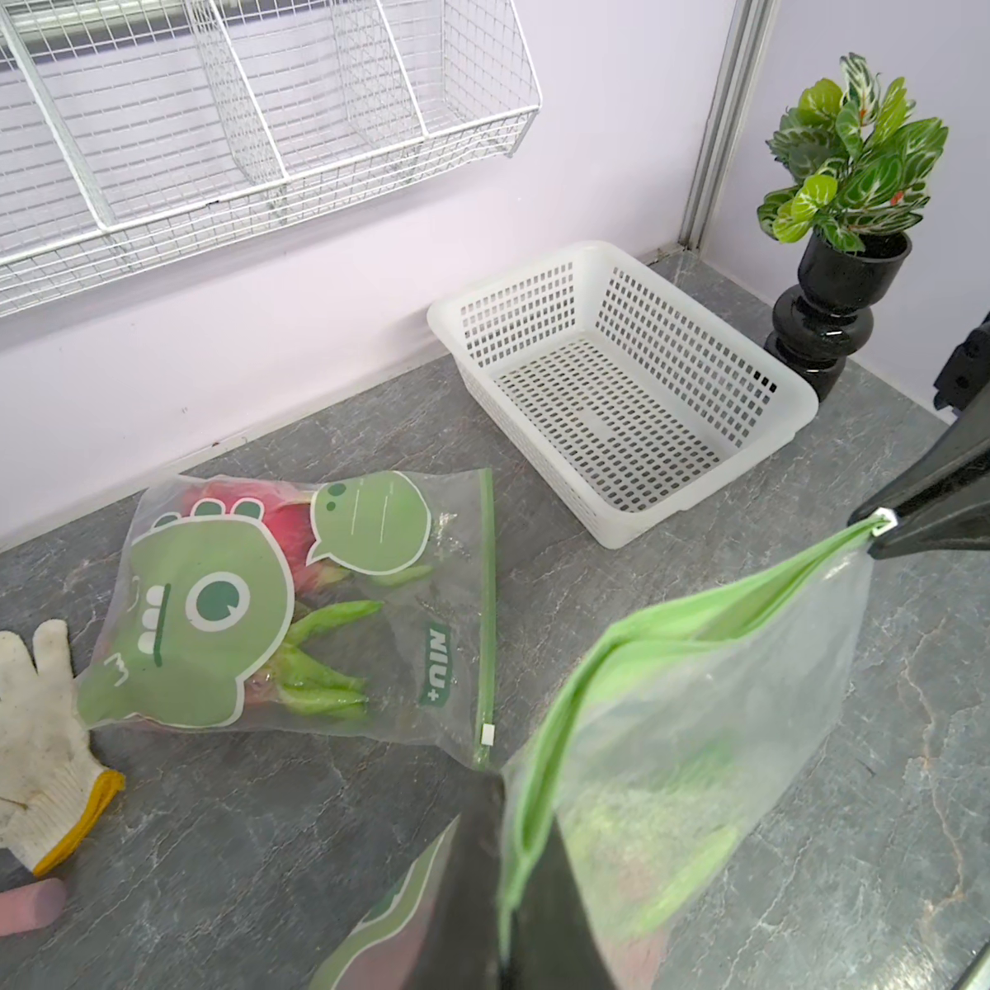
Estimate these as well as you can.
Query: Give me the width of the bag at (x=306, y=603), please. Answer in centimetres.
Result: 19.0cm
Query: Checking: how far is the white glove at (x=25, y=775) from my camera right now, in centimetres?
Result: 43.5cm
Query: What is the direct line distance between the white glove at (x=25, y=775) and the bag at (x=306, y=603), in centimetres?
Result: 25.2cm
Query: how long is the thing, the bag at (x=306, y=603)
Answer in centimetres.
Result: 30.1cm
